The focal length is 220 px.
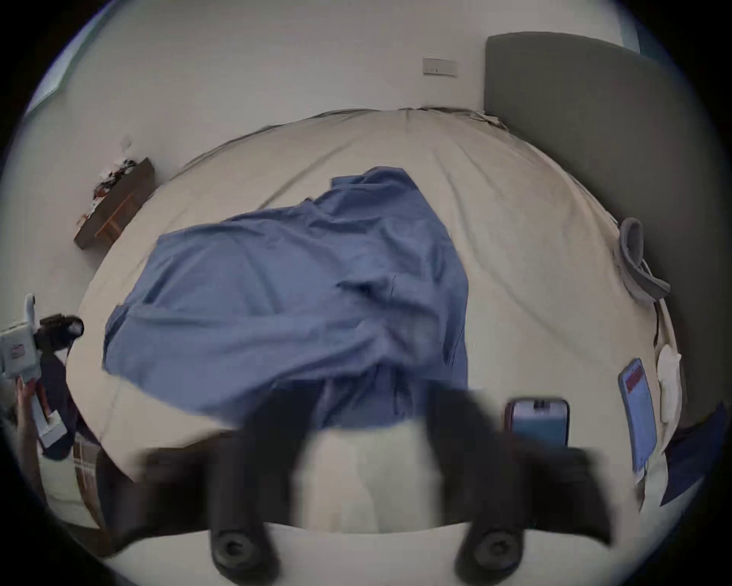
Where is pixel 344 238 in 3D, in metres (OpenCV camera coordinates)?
(-0.029, -0.076, 0.291)

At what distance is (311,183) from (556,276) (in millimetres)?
469

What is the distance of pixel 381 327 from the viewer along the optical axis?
20.3 cm

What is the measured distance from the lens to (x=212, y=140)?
89.0cm

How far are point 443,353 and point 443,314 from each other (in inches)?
1.55

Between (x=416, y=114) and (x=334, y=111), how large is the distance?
17.48 inches

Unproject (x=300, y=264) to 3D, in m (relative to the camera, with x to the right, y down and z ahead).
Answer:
(-0.085, -0.039, 0.274)

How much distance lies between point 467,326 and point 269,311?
0.22m

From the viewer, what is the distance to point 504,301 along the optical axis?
0.732ft

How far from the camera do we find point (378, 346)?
193 millimetres

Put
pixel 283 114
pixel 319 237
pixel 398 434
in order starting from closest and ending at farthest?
pixel 398 434 < pixel 319 237 < pixel 283 114

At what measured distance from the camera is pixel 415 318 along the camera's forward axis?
0.21m

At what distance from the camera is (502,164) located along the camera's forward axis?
409mm

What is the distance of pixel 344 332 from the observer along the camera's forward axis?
0.21 metres

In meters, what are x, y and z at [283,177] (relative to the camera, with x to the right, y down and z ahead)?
(-0.193, -0.272, 0.442)

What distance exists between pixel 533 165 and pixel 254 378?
30.19 inches

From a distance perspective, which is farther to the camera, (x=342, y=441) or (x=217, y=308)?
(x=217, y=308)

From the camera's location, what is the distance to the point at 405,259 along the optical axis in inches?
10.06

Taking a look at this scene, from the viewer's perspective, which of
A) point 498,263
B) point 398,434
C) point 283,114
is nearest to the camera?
point 398,434

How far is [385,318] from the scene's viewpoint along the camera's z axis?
218 millimetres

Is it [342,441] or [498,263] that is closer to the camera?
[342,441]

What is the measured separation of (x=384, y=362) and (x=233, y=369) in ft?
0.54
